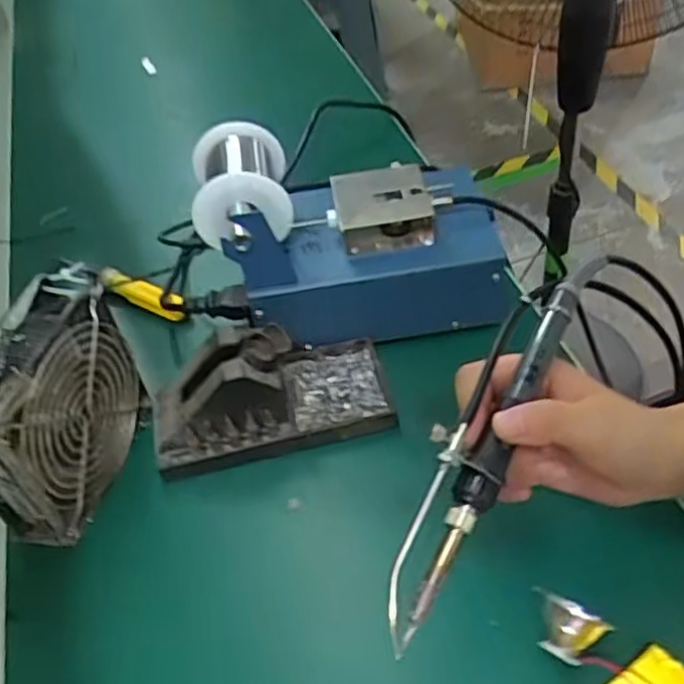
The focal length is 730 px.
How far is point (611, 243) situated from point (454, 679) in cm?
134.2

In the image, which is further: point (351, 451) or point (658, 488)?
point (351, 451)

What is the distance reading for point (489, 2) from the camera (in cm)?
134.6

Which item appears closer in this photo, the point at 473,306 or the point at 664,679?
the point at 664,679

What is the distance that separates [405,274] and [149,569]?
0.25 m

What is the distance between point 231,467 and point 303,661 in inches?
5.01

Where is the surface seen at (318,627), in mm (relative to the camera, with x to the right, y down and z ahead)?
(-14, 169, 432)

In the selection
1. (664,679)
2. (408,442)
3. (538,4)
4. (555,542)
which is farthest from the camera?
(538,4)

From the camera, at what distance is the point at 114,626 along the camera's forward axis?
434 millimetres

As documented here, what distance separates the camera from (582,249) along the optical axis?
1566mm

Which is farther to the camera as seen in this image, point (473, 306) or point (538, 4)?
point (538, 4)

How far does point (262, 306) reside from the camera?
1.623ft

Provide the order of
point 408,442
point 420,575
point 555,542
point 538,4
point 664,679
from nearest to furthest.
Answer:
point 420,575 < point 664,679 < point 555,542 < point 408,442 < point 538,4

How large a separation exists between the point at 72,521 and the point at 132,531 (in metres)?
0.04

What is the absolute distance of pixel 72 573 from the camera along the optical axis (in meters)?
0.45

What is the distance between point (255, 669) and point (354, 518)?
10.5cm

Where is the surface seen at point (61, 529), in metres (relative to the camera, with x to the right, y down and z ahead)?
(-0.167, 0.112, 0.433)

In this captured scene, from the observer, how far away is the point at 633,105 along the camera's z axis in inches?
69.47

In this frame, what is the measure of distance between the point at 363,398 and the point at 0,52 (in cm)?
86.3

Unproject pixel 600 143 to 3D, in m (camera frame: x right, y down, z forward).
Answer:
(0.589, -0.454, 1.664)

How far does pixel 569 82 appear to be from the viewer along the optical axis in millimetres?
904

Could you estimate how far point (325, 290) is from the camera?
492 mm

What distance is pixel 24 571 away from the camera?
0.44 m
